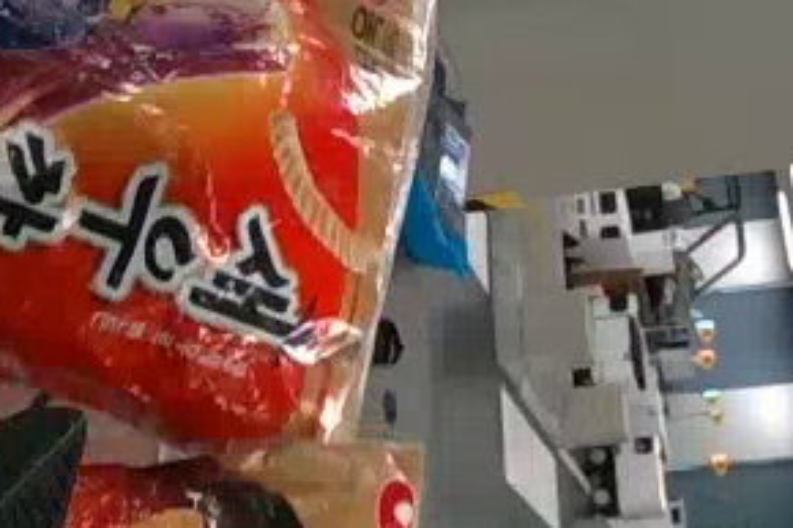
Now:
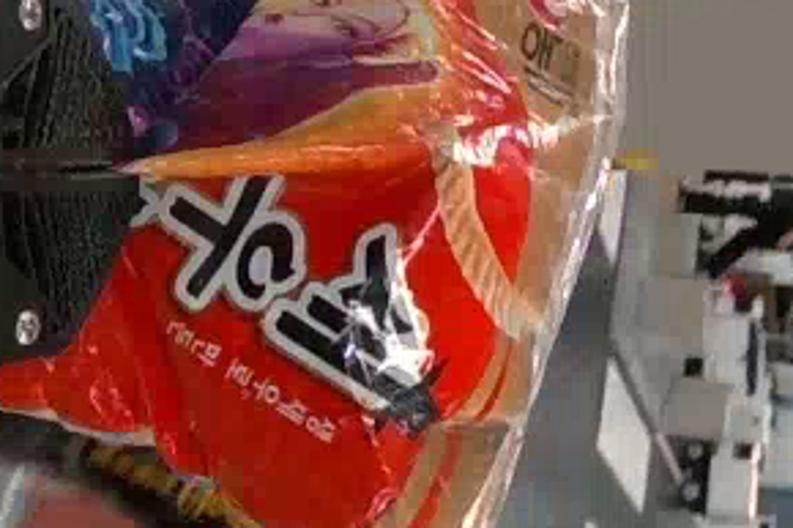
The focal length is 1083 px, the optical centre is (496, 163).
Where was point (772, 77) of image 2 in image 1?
[632, 90]
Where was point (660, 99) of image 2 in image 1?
[521, 130]
